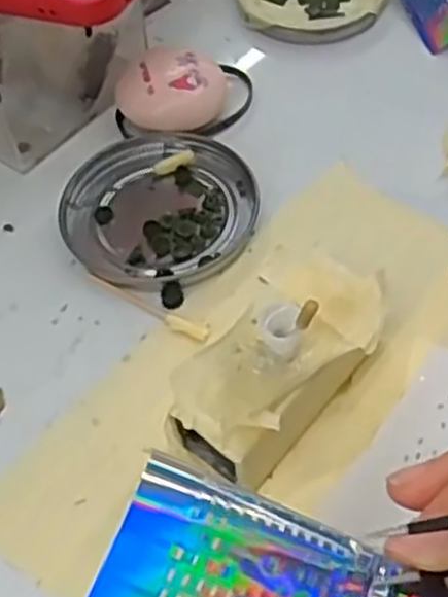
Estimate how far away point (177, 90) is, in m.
0.363
